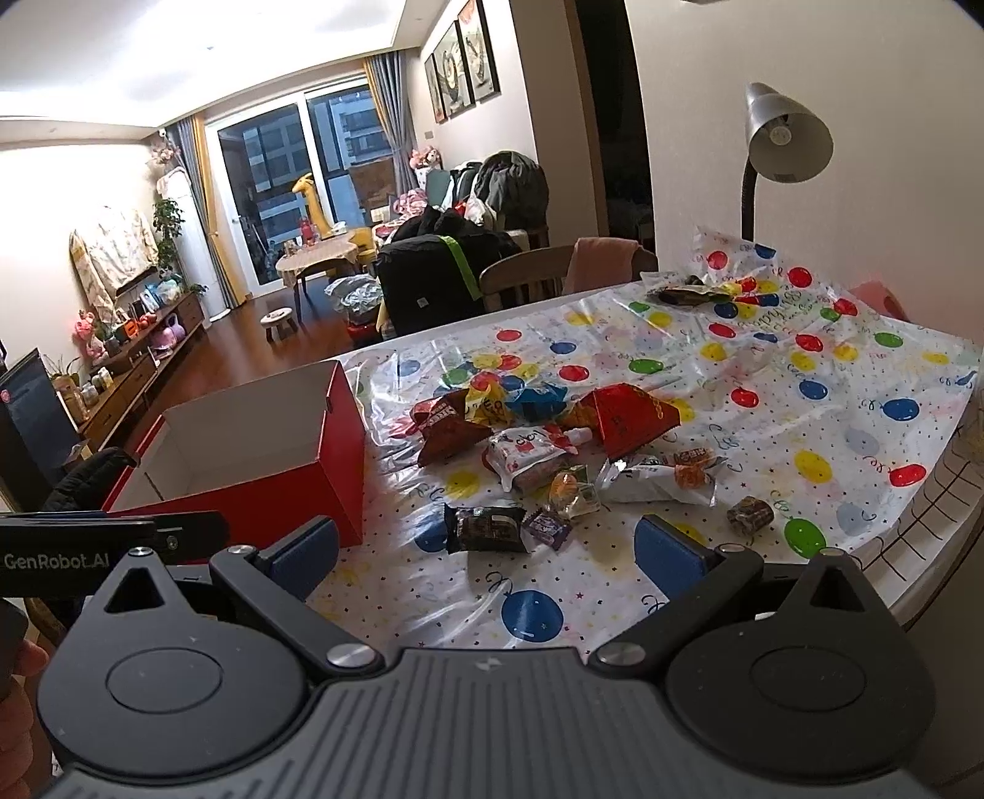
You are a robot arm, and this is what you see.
Operator: If the camera photo were rotated 180 degrees, which side of the small round brown sweet at 749,513 would the small dark rectangular wrapped snack at 485,527 appear on: left or right?
Options: left | right
Robot: right
Operator: A curtain drawn across the picture starting from the right side would cover which first, the small dark rectangular wrapped snack at 485,527 or the small round brown sweet at 749,513?
Options: the small round brown sweet | the small dark rectangular wrapped snack
Robot: the small round brown sweet
